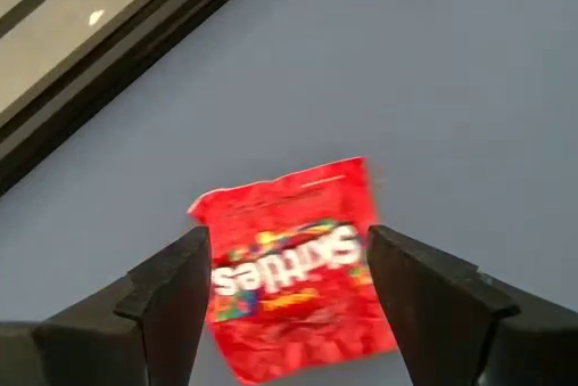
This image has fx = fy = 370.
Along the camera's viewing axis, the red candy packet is 0.136 metres out.
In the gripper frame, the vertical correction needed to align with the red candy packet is 0.037 metres down.
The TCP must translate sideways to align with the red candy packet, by 0.005 metres to the right.
